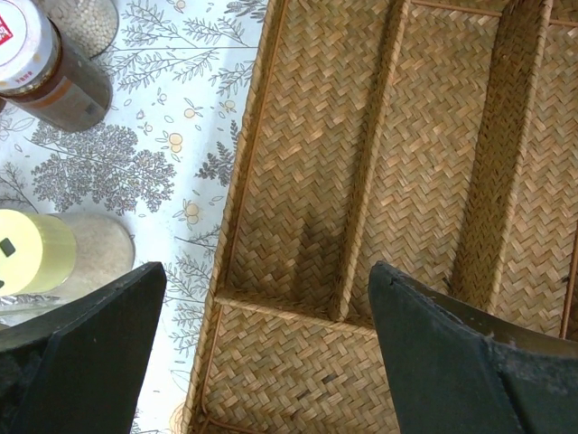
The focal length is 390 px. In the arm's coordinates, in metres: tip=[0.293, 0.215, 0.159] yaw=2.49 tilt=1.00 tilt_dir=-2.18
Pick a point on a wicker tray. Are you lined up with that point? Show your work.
Wicker tray: pixel (442, 155)
Going straight down, the gripper lands at: (279, 269)
Offset right in the image ≈ 0.124 m
Offset up in the image ≈ 0.085 m
Image right, in the arm's axes = (cos(yaw), sin(yaw)) = (cos(2.49), sin(2.49)) = (-0.795, 0.606)
Image up, in the arm's axes = (-sin(yaw), cos(yaw)) = (-0.606, -0.795)
Move = offset right * image right + offset up * image up = 0.124 * (-0.795, 0.606) + 0.085 * (-0.606, -0.795) = (-0.150, 0.008) m
New position = tip + move = (0.293, 0.215) + (-0.150, 0.008) = (0.143, 0.223) m
Length of the move = sqrt((-0.150)^2 + 0.008^2) = 0.150 m
Lined up (within 0.02 m)? 0.150 >= 0.02, so no
